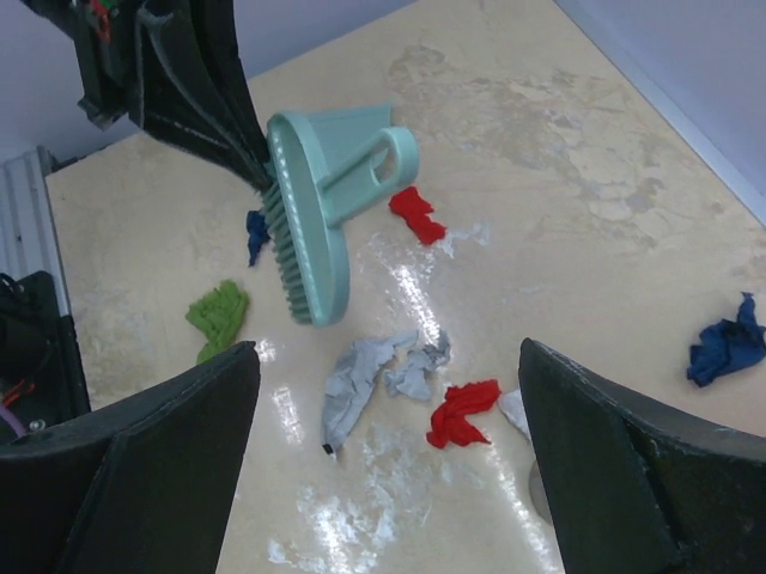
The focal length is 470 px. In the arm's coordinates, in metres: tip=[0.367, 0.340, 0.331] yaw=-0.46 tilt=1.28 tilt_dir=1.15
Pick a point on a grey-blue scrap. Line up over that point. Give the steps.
Grey-blue scrap: pixel (413, 377)
Spot straight below the gripper: (432, 445)
Gap right in the image ≈ -0.015 m
Gap up in the image ≈ 0.062 m
Image right, in the arm's axes = (cos(yaw), sin(yaw)) = (cos(-0.46), sin(-0.46)) = (0.896, -0.444)
Image up, in the arm's axes = (-sin(yaw), cos(yaw)) = (0.444, 0.896)
Move = gap right * image right + gap up * image up = -0.015 * (0.896, -0.444) + 0.062 * (0.444, 0.896) = (0.014, 0.062) m
Goal = tip + move = (0.367, 0.340) + (0.014, 0.062) = (0.381, 0.402) m
Length of the move = sqrt(0.014^2 + 0.062^2) = 0.064 m
Lined up already (within 0.02 m)? 0.064 >= 0.02, so no
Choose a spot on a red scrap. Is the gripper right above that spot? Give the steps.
Red scrap: pixel (461, 413)
Spot straight below the gripper: (432, 445)
Gap right in the image ≈ 0.028 m
Gap up in the image ≈ 0.029 m
Image right, in the arm's axes = (cos(yaw), sin(yaw)) = (cos(-0.46), sin(-0.46)) = (0.896, -0.444)
Image up, in the arm's axes = (-sin(yaw), cos(yaw)) = (0.444, 0.896)
Move = gap right * image right + gap up * image up = 0.028 * (0.896, -0.444) + 0.029 * (0.444, 0.896) = (0.038, 0.014) m
Goal = tip + move = (0.367, 0.340) + (0.038, 0.014) = (0.405, 0.354) m
Length of the move = sqrt(0.038^2 + 0.014^2) = 0.040 m
Lined up (within 0.02 m)? 0.040 >= 0.02, so no
